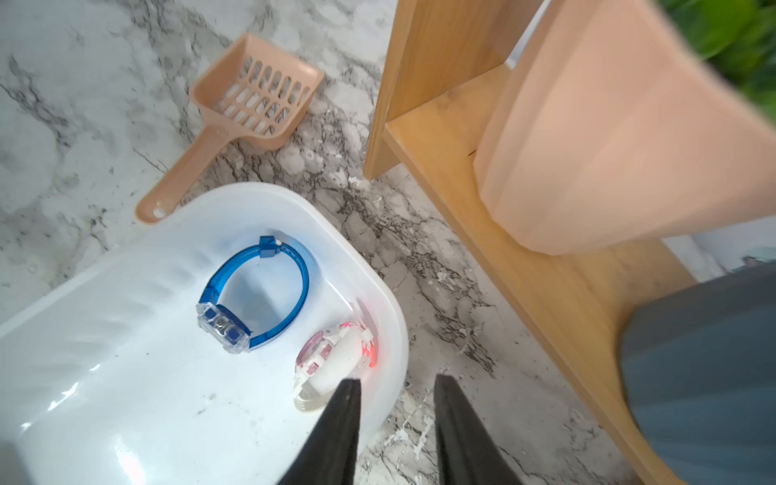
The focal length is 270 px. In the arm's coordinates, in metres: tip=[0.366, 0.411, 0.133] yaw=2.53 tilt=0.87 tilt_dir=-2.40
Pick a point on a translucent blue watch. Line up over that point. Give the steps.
Translucent blue watch: pixel (219, 322)
Where the gripper would land: (349, 375)
Error right in the picture ≈ -0.086 m
Error up in the picture ≈ 0.029 m
Picture right, in the arm's axes = (cos(yaw), sin(yaw)) = (cos(2.53), sin(2.53)) = (-0.819, 0.574)
Picture up, in the arm's axes = (-sin(yaw), cos(yaw)) = (-0.574, -0.819)
Move = error right × picture right + error up × picture up = -0.086 × (-0.819, 0.574) + 0.029 × (-0.574, -0.819) = (0.054, -0.073) m
Target = tip + move = (0.366, 0.411) + (0.054, -0.073) = (0.420, 0.338) m
Length of the move = √(0.054² + (-0.073)²) = 0.091 m
Lined up before the move (within 0.02 m)? 0.091 ≥ 0.02, so no
